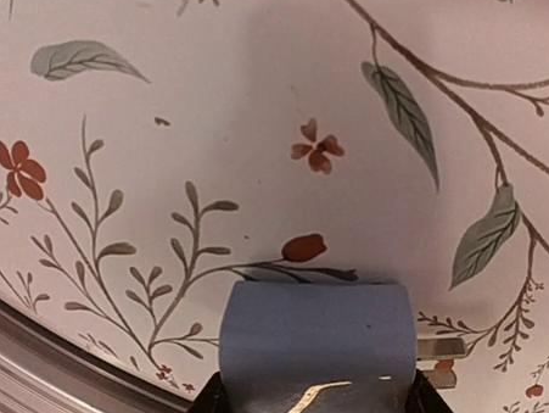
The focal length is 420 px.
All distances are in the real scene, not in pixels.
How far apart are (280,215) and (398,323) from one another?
3.6cm

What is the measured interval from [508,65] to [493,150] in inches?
0.74

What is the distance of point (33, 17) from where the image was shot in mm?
79

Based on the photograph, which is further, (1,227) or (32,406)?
(32,406)

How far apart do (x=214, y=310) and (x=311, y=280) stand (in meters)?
0.029

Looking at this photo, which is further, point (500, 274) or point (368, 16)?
point (500, 274)

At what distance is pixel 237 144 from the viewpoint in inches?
3.45

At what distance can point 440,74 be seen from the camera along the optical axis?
0.243 feet

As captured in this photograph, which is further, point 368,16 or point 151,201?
point 151,201

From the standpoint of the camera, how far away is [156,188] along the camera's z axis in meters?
0.096

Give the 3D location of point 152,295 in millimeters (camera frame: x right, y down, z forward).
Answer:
(-35, 25, 114)

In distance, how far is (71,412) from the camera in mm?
164

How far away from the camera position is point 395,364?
79mm

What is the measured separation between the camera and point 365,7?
0.070 meters

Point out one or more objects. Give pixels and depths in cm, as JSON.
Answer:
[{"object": "blue plug", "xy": [317, 356], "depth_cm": 8.1}]

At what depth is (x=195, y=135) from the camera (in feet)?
0.289

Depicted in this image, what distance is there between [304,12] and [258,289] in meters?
0.061

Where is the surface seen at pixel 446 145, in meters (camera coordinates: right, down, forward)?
(0.036, -0.012, 0.081)
